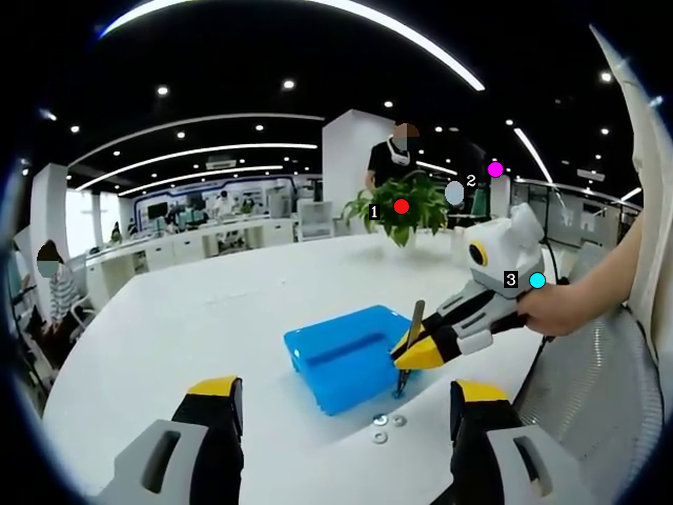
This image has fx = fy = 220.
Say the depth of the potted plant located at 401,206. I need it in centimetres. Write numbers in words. Sixty-nine centimetres
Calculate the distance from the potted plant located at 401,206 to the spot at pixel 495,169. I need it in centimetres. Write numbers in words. Five hundred eighteen centimetres
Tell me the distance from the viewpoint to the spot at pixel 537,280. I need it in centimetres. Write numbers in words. Sixteen centimetres
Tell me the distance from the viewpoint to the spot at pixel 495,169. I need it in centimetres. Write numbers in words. Three hundred ninety-eight centimetres
